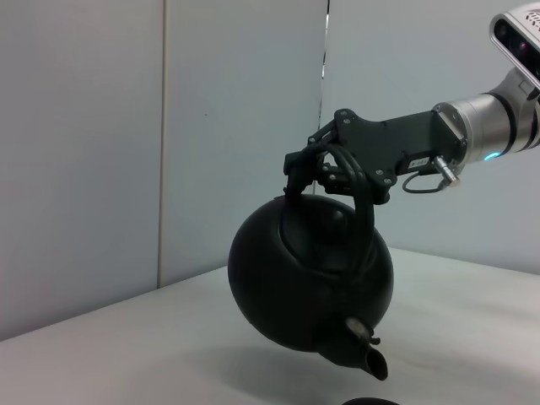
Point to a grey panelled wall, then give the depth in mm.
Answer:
[102,143], 523 mm

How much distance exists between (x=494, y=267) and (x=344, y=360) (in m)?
0.54

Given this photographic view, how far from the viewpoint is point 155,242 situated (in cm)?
60.7

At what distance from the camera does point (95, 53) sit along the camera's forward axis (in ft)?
1.64

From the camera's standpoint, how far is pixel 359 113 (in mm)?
888

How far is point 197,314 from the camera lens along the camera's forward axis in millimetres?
542

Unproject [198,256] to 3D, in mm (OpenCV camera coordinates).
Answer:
(-87, 70, 679)

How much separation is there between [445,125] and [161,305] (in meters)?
0.35

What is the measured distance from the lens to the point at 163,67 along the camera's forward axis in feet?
1.90

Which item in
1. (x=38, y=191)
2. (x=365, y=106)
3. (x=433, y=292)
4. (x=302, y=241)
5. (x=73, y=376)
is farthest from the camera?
(x=365, y=106)

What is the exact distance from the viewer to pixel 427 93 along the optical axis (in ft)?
2.71

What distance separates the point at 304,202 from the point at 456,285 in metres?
0.40

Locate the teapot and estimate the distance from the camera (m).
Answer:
(308,283), 0.339 m

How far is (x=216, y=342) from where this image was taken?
475 millimetres

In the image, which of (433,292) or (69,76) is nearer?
(69,76)

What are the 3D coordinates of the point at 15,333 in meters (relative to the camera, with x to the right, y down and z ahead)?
(-0.227, 0.119, 0.474)

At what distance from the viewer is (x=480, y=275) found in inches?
29.22

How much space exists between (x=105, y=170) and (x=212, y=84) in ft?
0.64
